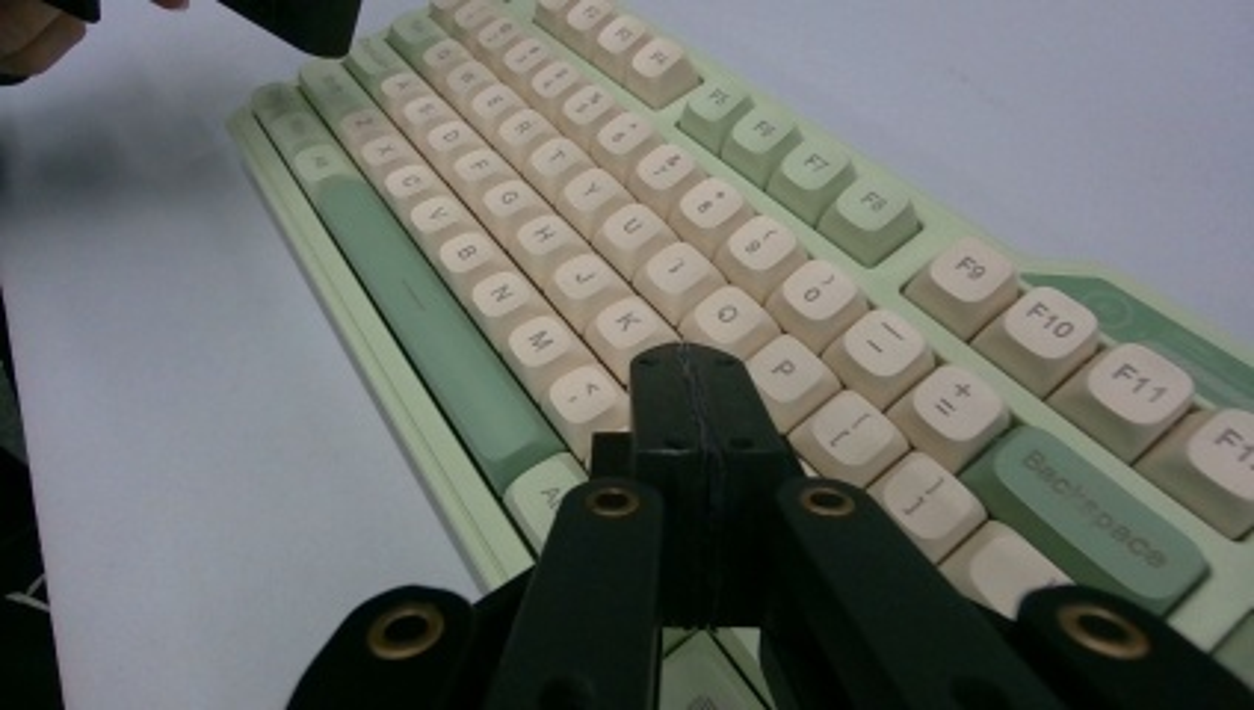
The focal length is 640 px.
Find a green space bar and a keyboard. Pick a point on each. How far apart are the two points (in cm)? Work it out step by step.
Green space bar: at (507, 436), depth ≈ 14.1 cm
Keyboard: at (560, 202), depth ≈ 18.1 cm
Offset in the image plane ≈ 6.1 cm
Depth offset = 18.1 - 14.1 = 4.0 cm
Straight-line distance = √(offset in the image plane² + depth offset²) = √(6.1² + 4.0²) = 7.3 cm
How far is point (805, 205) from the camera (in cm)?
16.3
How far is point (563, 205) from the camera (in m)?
0.179
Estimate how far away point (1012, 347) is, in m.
0.131
